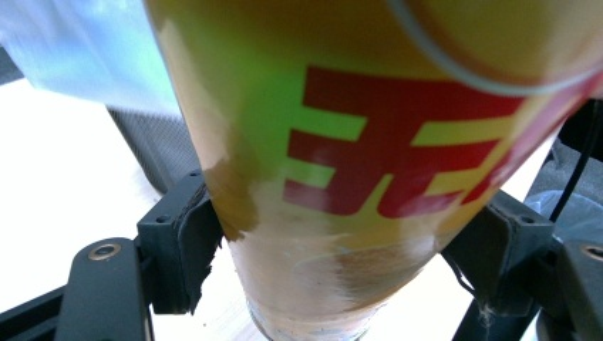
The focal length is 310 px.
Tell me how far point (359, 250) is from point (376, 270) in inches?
0.47

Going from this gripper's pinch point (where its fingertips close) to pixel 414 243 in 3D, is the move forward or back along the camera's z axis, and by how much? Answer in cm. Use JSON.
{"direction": "back", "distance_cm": 4.7}

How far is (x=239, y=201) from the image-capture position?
0.199ft

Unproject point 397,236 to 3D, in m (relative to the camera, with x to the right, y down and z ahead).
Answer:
(0.019, 0.013, 0.061)

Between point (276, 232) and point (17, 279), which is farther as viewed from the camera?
point (17, 279)

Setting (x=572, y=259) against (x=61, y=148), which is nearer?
(x=572, y=259)

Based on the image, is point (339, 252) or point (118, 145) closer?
point (339, 252)

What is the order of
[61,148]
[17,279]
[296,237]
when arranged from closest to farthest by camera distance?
[296,237] < [17,279] < [61,148]

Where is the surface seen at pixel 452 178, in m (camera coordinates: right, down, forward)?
(0.024, 0.001, 0.048)

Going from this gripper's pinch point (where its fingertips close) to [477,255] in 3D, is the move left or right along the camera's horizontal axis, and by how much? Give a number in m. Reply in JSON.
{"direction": "right", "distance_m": 0.036}

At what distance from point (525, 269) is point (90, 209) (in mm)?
378

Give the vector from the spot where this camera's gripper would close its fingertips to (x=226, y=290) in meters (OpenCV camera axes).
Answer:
(-0.078, 0.104, 0.169)

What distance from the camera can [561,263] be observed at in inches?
2.54

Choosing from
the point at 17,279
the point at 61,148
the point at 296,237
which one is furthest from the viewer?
the point at 61,148

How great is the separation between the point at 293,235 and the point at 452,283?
30.3 cm

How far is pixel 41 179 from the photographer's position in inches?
13.67

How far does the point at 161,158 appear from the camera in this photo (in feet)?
0.912

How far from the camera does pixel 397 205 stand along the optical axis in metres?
0.052

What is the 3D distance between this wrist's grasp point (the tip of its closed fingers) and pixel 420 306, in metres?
0.234

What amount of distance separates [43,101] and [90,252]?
49.7 cm

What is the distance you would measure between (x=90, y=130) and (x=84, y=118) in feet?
0.088

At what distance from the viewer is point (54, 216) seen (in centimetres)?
31.9

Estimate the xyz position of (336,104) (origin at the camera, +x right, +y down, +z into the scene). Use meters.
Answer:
(0.004, -0.008, 0.038)

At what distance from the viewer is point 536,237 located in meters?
0.071

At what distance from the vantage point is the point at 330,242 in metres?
0.061

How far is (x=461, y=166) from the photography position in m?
0.047

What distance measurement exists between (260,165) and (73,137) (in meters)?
0.448
